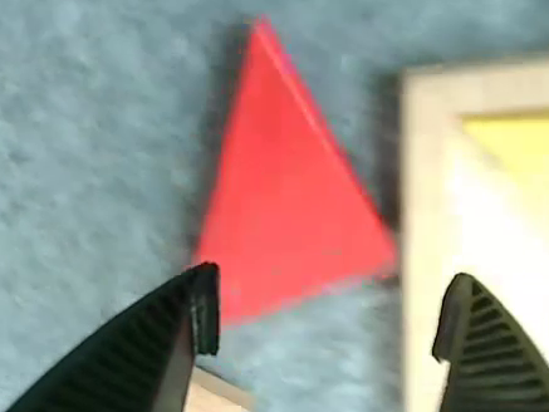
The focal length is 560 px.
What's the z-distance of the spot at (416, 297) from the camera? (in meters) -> Roughly 0.149 m.
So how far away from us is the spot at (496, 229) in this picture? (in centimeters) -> 14.4 cm or so.
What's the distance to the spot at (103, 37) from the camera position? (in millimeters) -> The depth is 123 mm.
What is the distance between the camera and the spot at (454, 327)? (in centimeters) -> Somewhere near 10.5 cm.
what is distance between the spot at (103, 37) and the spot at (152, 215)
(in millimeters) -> Best guess: 48 mm.
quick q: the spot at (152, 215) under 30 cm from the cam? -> Yes.
